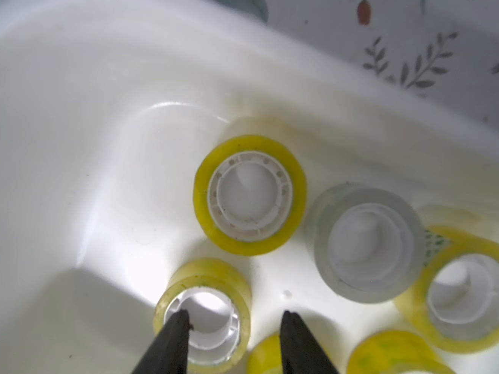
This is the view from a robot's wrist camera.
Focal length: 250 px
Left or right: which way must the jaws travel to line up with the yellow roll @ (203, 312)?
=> left
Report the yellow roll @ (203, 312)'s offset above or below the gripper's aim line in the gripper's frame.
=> down by 2.7 cm
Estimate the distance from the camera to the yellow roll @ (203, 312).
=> 13.1 cm
